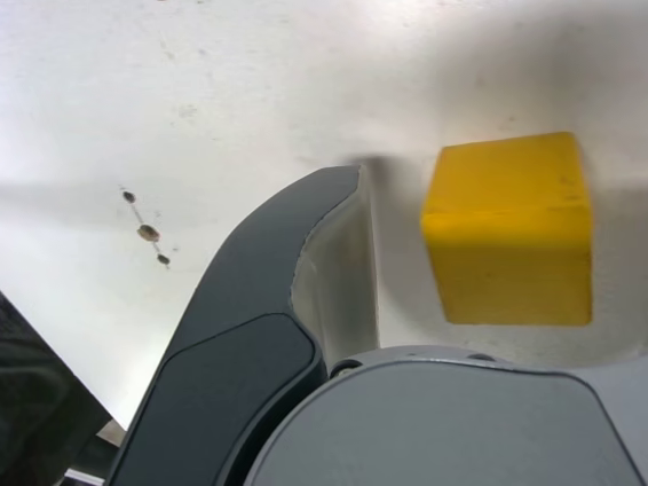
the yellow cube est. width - 4.0 centimeters
